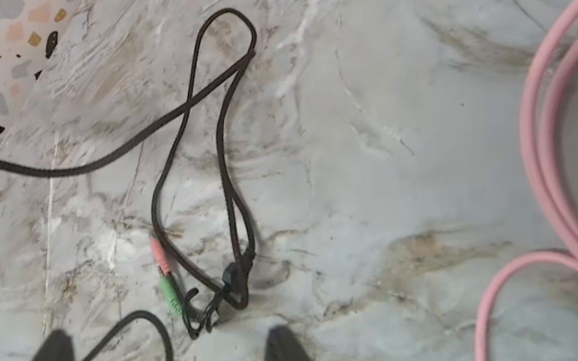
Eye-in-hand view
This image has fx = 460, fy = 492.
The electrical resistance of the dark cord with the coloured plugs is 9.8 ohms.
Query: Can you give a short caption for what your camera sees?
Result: A dark audio cable with red and green plugs lies loosely looped on a marbled surface, with pink cord at the right.
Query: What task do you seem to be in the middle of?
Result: Possibly handling or tidying cables
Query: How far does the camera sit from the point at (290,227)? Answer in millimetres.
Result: Roughly 323 millimeters.
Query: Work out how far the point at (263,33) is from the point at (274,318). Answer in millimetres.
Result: Roughly 222 millimeters.
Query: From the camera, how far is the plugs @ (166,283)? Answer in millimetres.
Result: Roughly 348 millimeters.
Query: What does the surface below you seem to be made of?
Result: Marble or a marble-look material
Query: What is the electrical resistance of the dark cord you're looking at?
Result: The dark cord's electrical resistance is 9.8 ohms.
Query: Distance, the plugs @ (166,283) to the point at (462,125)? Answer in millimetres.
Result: Roughly 219 millimeters.
